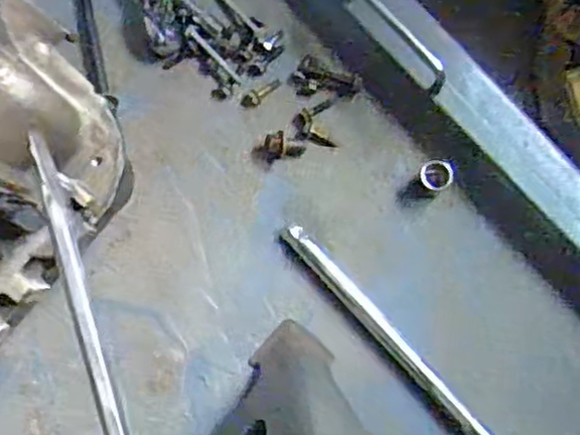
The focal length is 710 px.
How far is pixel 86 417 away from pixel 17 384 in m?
0.059

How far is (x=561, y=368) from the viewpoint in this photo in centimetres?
53.9

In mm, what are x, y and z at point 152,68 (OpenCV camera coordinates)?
(-112, -121, 574)

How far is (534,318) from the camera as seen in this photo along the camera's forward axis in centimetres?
56.9

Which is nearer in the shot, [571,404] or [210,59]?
[571,404]

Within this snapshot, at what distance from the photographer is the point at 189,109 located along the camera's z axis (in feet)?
1.883

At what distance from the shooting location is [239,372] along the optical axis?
54.0 cm

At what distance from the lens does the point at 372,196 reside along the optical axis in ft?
1.828

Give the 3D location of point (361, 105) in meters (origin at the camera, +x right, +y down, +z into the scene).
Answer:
(0.057, -0.089, 0.569)

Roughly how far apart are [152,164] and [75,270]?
365mm

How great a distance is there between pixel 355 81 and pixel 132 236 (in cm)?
21.6

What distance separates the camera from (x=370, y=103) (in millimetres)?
567

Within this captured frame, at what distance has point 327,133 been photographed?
0.569 metres

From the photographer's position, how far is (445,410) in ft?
1.711

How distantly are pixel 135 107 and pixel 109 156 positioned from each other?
209mm

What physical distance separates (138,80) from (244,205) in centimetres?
13.5

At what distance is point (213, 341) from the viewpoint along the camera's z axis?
1.784ft

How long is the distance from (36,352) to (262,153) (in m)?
0.235

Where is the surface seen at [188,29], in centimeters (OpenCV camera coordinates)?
(-8.3, -15.4, 58.0)
